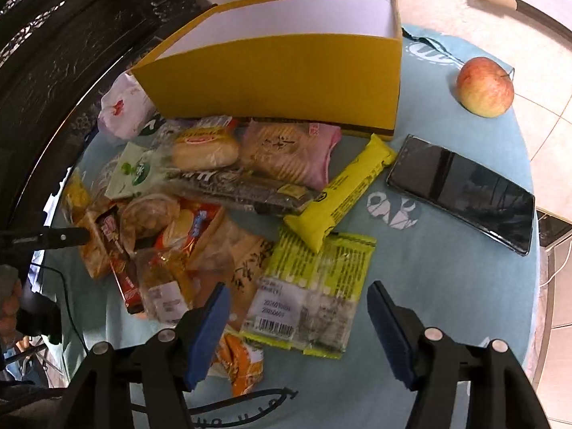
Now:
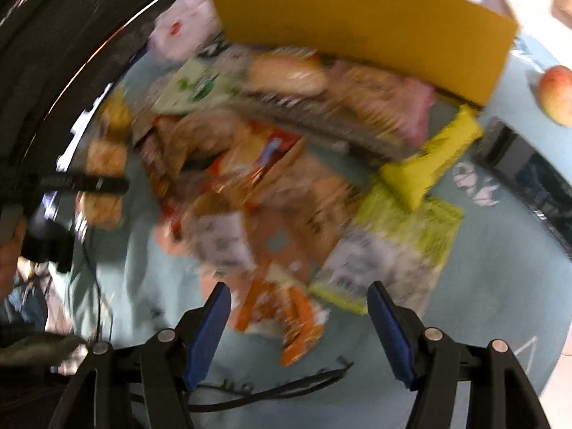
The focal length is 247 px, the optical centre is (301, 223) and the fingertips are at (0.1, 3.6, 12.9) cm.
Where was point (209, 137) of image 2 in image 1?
[150, 217]
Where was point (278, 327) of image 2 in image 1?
[222, 367]
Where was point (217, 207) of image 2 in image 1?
[161, 277]
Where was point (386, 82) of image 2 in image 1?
[291, 135]
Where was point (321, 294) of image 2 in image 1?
[250, 337]
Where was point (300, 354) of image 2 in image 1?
[247, 388]
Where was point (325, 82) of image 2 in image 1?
[235, 152]
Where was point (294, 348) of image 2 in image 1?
[239, 383]
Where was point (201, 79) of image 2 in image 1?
[140, 161]
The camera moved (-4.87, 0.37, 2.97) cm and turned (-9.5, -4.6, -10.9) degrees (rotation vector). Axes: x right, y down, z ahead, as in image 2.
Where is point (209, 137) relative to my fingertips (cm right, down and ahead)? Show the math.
In image 1: (150, 217)
Lens distortion: too large to triangulate
Estimated depth ≈ 18.6 cm
Right of the camera ≈ -7.6 cm
Down from the camera ≈ -7.1 cm
From the fingertips = (right, down, depth) - fingertips = (-7.6, -7.1, 18.6) - (0.1, 3.6, 12.9) = (-7.7, -10.7, 5.7) cm
Between the fingers? no
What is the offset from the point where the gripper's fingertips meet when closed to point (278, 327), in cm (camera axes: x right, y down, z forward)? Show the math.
In image 1: (222, 367)
Lens distortion: too large to triangulate
Estimated depth ≈ 15.5 cm
Right of the camera ≈ -1.5 cm
Down from the camera ≈ 7.0 cm
From the fingertips = (right, down, depth) - fingertips = (-1.5, 7.0, 15.5) - (0.1, 3.6, 12.9) = (-1.6, 3.4, 2.6) cm
Between the fingers? no
